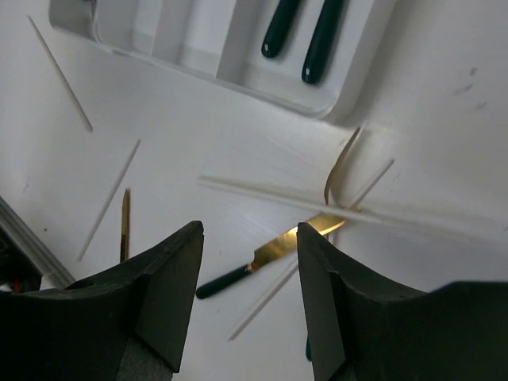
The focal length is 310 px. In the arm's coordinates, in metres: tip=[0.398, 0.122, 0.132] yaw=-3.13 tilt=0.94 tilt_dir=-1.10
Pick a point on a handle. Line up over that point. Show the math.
Handle: at (279, 28)
Spot straight below the gripper: (329, 205)
Gap right in the image ≈ -0.032 m
Gap up in the image ≈ 0.135 m
Image right, in the arm's axes = (cos(yaw), sin(yaw)) = (cos(-3.13), sin(-3.13)) = (-1.000, -0.012)
Image up, in the arm's axes = (-sin(yaw), cos(yaw)) = (0.012, -1.000)
Move = gap right × image right + gap up × image up = -0.032 × (-1.000, -0.012) + 0.135 × (0.012, -1.000) = (0.034, -0.135) m
Target = tip + move = (0.398, 0.122) + (0.034, -0.135) = (0.432, -0.013) m
Distance to move = √(0.034² + (-0.135)²) = 0.139 m
Lined up before the move (within 0.02 m)? 0.139 ≥ 0.02, so no
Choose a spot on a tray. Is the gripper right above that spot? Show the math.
Tray: at (209, 40)
Spot straight below the gripper: (329, 205)
Gap right in the image ≈ -0.112 m
Gap up in the image ≈ 0.147 m
Image right, in the arm's axes = (cos(yaw), sin(yaw)) = (cos(-3.13), sin(-3.13)) = (-1.000, -0.012)
Image up, in the arm's axes = (-sin(yaw), cos(yaw)) = (0.012, -1.000)
Move = gap right × image right + gap up × image up = -0.112 × (-1.000, -0.012) + 0.147 × (0.012, -1.000) = (0.114, -0.146) m
Target = tip + move = (0.398, 0.122) + (0.114, -0.146) = (0.512, -0.024) m
Distance to move = √(0.114² + (-0.146)²) = 0.185 m
Lined up (within 0.02 m)? 0.185 ≥ 0.02, so no
